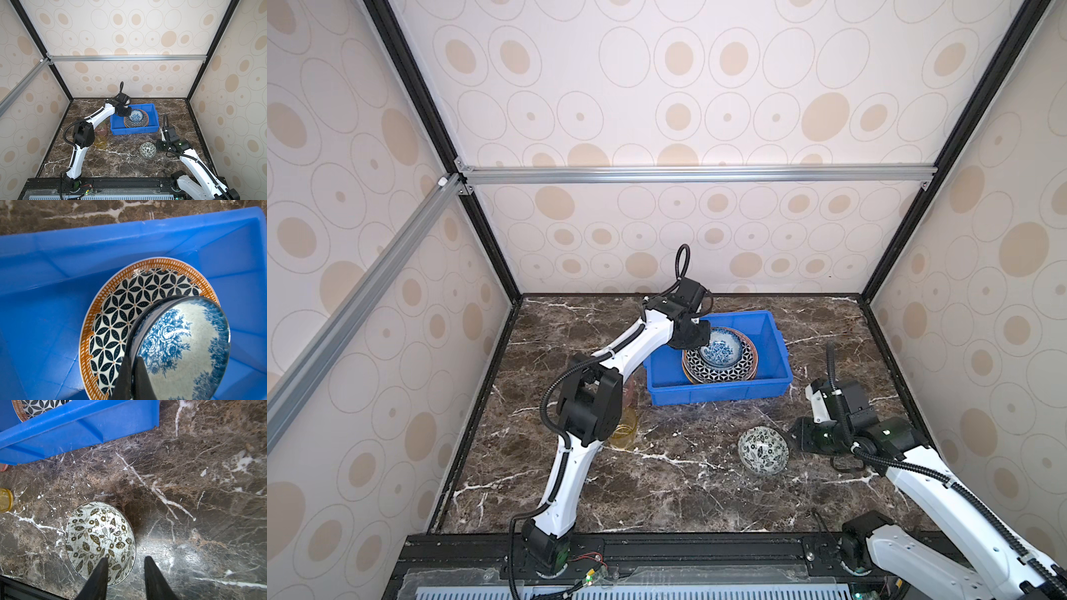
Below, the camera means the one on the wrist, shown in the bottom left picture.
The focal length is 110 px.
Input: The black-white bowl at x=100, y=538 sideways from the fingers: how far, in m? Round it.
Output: 0.05 m to the left.
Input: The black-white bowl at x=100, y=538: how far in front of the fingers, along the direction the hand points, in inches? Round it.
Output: Around 4 in.
